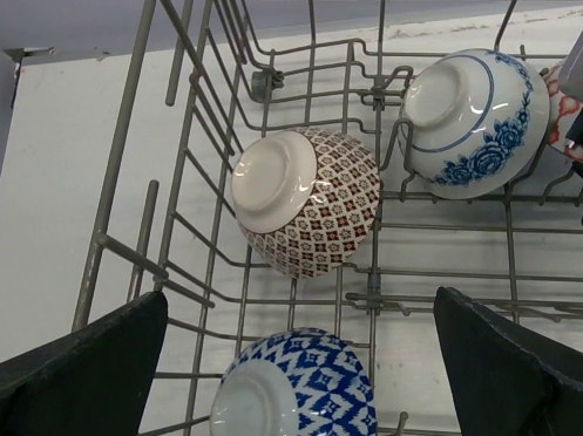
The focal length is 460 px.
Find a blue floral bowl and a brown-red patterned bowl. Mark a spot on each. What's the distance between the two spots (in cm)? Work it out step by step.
Blue floral bowl: pixel (472, 123), depth: about 30.3 cm
Brown-red patterned bowl: pixel (305, 199), depth: about 25.5 cm
Gap across the image: about 12.1 cm
Depth gap = 30.3 - 25.5 = 4.8 cm
Straight-line distance = sqrt(gap across the image^2 + depth gap^2) = sqrt(12.1^2 + 4.8^2) = 13.0 cm
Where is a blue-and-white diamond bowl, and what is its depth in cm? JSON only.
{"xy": [292, 415], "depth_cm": 24.0}
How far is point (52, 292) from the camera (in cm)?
39.5
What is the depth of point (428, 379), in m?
0.34
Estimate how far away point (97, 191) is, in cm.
42.7
